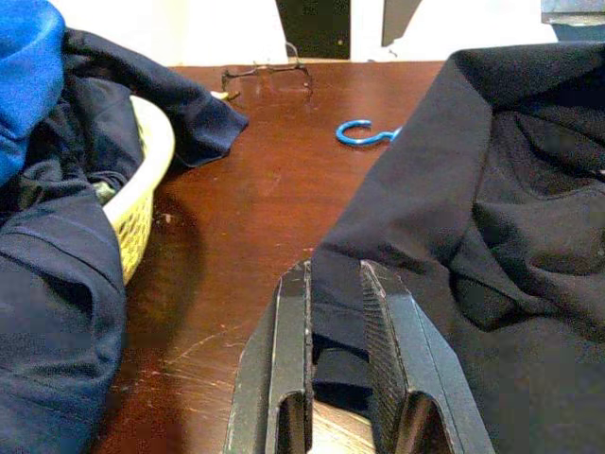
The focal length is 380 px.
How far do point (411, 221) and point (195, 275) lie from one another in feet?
0.522

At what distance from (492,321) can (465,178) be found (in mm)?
86

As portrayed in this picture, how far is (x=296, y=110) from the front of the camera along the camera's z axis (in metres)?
0.504

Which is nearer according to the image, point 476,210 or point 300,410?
point 300,410

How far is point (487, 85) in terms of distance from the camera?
0.255 m

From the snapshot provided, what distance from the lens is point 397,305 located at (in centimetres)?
8.8

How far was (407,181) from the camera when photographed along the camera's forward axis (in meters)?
0.244

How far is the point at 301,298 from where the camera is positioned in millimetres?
89

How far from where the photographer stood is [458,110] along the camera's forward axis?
256mm

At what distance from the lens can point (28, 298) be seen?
0.485 feet

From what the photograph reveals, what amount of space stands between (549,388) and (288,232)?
0.651 ft

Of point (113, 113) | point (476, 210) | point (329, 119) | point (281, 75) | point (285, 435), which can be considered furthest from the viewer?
point (281, 75)

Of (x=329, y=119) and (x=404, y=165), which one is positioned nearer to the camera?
(x=404, y=165)

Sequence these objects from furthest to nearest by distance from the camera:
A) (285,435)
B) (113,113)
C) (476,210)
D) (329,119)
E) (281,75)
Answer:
1. (281,75)
2. (329,119)
3. (113,113)
4. (476,210)
5. (285,435)

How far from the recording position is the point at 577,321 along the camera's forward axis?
20.3 centimetres

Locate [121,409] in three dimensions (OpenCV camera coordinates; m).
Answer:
(-0.097, 0.100, 0.208)

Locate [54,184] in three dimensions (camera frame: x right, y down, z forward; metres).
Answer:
(-0.145, -0.023, 0.227)

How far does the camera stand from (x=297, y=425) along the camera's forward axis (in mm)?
69

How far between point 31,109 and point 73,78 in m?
0.068

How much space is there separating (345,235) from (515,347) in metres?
0.106

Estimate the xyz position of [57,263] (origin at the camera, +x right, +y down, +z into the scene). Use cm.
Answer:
(-9.8, 1.6, 15.4)

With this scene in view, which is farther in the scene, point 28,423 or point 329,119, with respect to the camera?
point 329,119

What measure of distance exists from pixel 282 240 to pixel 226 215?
64 mm
